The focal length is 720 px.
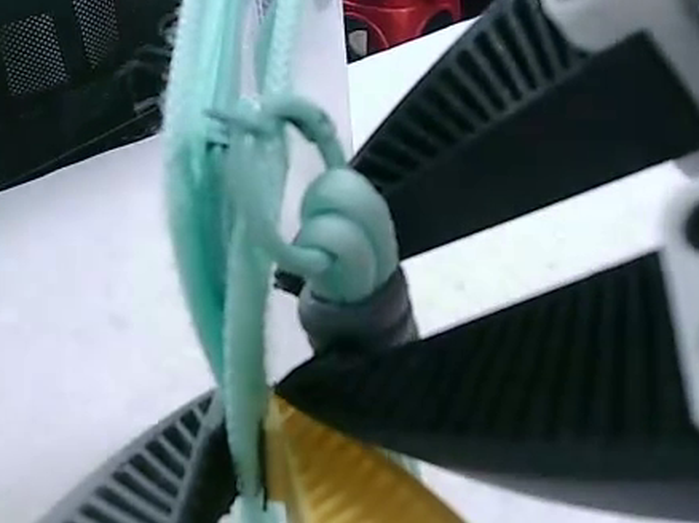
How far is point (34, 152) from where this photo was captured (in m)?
0.588

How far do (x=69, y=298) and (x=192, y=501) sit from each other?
314 millimetres

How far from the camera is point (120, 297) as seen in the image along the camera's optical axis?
0.385 m

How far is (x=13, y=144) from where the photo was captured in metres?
0.572

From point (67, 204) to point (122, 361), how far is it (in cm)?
15.3

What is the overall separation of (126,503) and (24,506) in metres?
0.227

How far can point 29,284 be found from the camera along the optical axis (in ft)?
1.297

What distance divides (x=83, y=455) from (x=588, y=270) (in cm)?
26.7

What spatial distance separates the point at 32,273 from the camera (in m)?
0.403

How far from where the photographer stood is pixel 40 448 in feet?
1.015

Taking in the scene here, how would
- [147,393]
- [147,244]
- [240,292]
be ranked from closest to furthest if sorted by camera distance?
1. [240,292]
2. [147,393]
3. [147,244]

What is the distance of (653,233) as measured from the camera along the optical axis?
0.415m

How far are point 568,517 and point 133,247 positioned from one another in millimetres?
273

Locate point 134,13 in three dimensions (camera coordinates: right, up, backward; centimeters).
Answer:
(-17.7, 20.5, -58.5)

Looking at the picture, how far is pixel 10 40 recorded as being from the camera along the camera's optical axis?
525mm

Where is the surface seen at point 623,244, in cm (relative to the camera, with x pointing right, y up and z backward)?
(14.8, 0.9, -40.8)

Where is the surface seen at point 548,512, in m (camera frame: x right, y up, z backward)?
(0.075, -0.096, -0.282)

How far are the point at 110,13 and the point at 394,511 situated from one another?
1.850 ft

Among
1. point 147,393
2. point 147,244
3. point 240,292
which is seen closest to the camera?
point 240,292

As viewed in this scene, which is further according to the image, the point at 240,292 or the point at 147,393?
the point at 147,393

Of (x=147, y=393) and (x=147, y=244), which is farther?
(x=147, y=244)

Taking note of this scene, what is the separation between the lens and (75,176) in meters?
0.479

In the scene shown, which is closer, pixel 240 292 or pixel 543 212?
pixel 240 292
